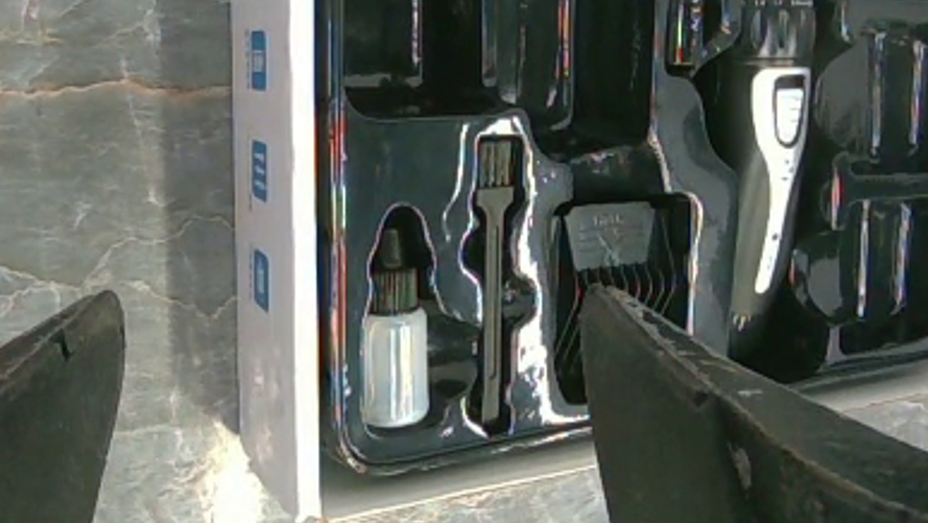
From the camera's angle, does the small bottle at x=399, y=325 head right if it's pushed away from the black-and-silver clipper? no
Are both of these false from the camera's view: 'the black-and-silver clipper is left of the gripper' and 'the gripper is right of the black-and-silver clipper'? yes
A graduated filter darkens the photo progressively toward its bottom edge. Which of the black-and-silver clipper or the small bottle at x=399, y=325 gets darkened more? the small bottle
